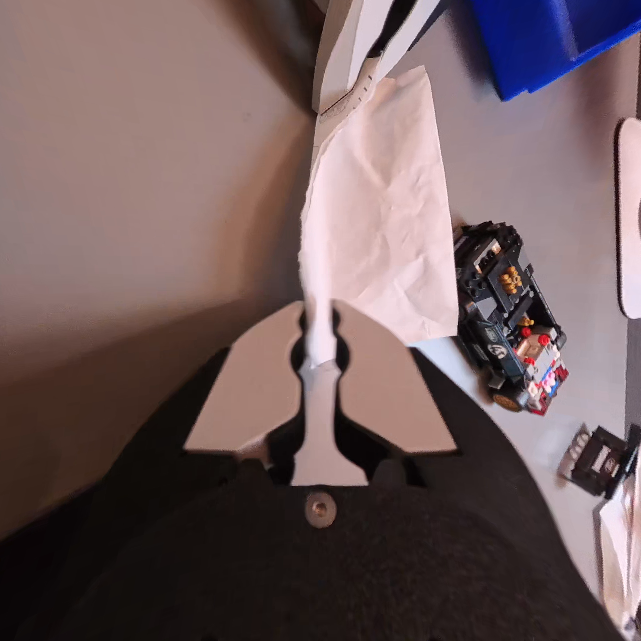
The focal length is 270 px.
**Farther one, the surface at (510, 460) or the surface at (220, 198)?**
Farther: the surface at (220, 198)

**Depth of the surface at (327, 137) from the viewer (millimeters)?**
The camera is 149mm from the surface at (327, 137).

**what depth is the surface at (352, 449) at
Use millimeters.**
Maybe 73mm.

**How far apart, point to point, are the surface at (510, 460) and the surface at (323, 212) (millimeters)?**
Close to 135mm.

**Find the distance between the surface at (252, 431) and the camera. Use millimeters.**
I'd estimate 67mm.

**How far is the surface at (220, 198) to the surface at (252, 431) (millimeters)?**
They're about 122mm apart.

